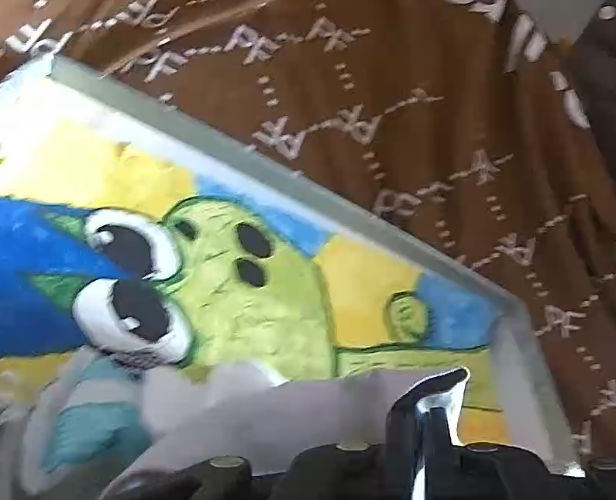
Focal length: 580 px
Question: I'd like to know how much farther point (586, 316) is than point (239, 159) from where the camera is. Tell me briefly.
Answer: Around 8.5 cm deeper.

Question: Which is closest to the camera between point (486, 196) and point (328, 180)? Tell me briefly.
Answer: point (328, 180)

Question: Is distance camera to point (415, 261) smaller than 15 cm?
Answer: no

Question: Tell me the distance from the viewpoint to point (349, 368). Tell me briefly.
Answer: 30.0 cm, roughly.

Question: Can you tell how far point (489, 268) is from the camera? Tell me briefly.
Answer: Maybe 43.1 cm.

